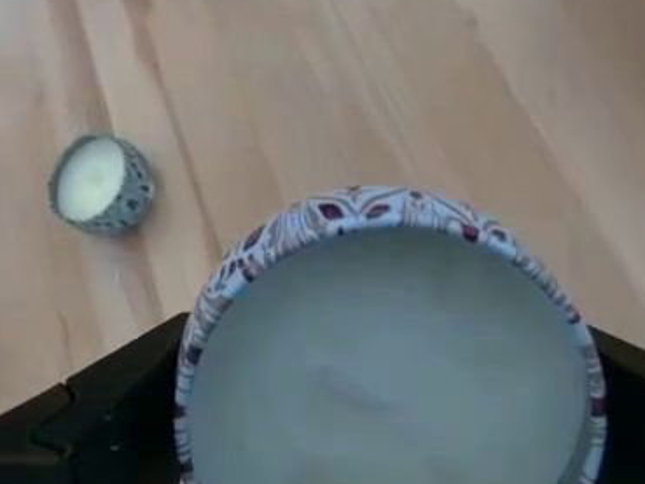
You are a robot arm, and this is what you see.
Of the round patterned tin candle @ (388,378) and point (565,201), the camera is farther from point (565,201).
The distance from the camera to point (9,196) is 0.40 m.
Point (79,70) has a depth from the camera of 0.41 m.
The distance from the camera to point (144,105) comes out to 0.38 m.
